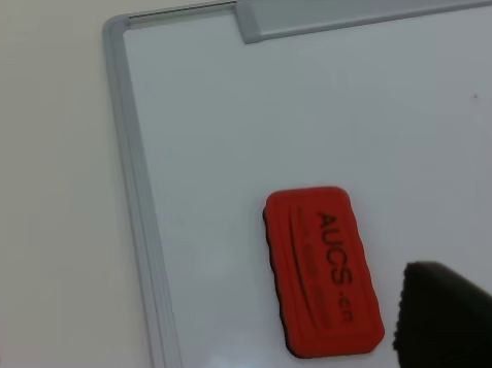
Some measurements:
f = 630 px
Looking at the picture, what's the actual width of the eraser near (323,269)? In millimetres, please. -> 55 millimetres.
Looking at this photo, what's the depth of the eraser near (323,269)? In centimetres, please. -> 37.6 centimetres.
